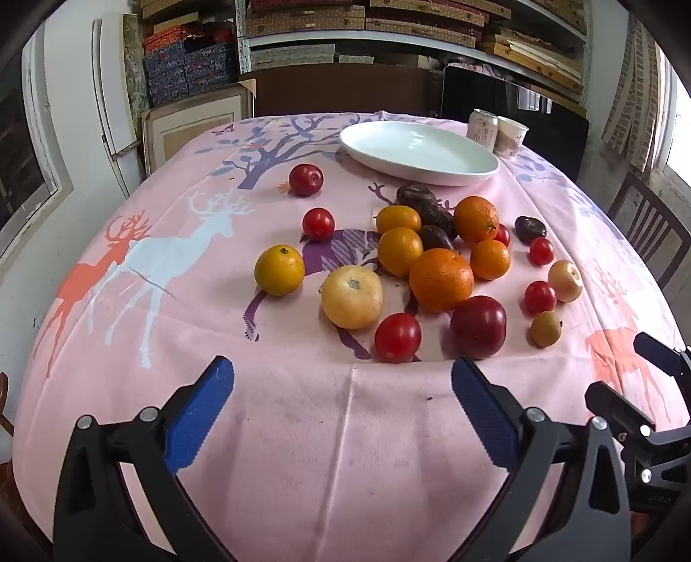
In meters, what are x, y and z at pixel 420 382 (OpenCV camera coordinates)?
(0.047, 0.058, 0.147)

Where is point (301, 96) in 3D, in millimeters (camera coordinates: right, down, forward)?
(-184, -856, 977)

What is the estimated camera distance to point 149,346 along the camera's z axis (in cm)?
15.5

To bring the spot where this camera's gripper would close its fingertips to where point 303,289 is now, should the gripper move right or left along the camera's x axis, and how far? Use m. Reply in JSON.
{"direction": "left", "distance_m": 0.029}

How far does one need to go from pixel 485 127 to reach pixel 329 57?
3.111 ft

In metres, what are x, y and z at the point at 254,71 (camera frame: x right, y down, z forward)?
(-0.403, -0.981, 0.881)

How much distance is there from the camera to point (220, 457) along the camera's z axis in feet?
0.377

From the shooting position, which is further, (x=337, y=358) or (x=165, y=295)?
(x=165, y=295)

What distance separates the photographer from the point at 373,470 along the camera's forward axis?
115 millimetres

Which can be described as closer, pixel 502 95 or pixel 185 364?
pixel 185 364

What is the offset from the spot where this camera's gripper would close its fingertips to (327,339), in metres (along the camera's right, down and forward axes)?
(-0.009, 0.001, 0.043)

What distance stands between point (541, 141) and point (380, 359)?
162.9 centimetres

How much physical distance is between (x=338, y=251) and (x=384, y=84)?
44.83 inches

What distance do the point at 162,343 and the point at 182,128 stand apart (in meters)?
1.305

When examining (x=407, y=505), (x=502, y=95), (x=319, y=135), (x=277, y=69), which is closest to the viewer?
(x=407, y=505)

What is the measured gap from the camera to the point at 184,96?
0.953 metres

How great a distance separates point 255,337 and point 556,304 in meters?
0.259

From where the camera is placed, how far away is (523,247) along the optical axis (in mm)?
242

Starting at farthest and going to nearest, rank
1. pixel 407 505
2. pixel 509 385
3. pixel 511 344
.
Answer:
pixel 511 344, pixel 509 385, pixel 407 505

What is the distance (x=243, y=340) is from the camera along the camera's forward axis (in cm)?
16.9

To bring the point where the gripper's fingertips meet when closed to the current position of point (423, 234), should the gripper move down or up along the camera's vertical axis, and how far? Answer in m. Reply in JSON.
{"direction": "up", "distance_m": 0.075}

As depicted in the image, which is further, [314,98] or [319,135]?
[314,98]

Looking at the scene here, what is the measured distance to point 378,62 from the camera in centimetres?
96.2

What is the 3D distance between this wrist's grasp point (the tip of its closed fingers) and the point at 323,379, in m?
0.030

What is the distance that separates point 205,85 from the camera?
937 mm

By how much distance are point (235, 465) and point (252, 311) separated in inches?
4.28

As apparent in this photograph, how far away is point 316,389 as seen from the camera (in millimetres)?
146
